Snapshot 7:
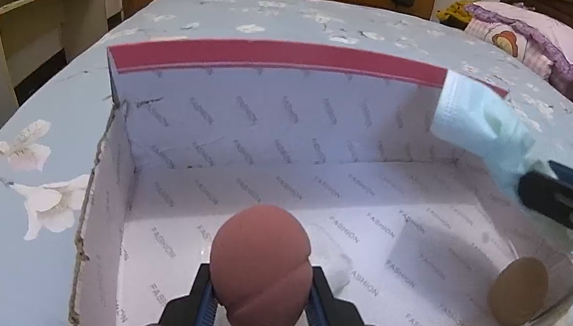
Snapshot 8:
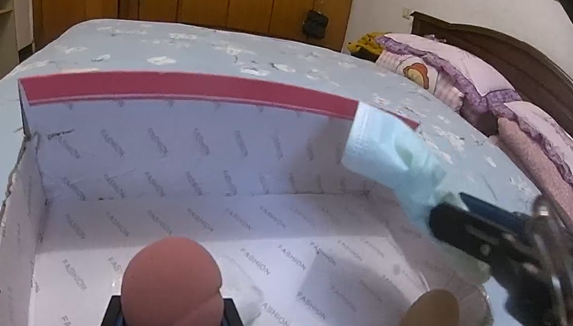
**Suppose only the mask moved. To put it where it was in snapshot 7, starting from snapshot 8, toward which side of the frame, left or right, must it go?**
right

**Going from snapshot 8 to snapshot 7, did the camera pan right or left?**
left

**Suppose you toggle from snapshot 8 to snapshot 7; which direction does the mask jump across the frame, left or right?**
right

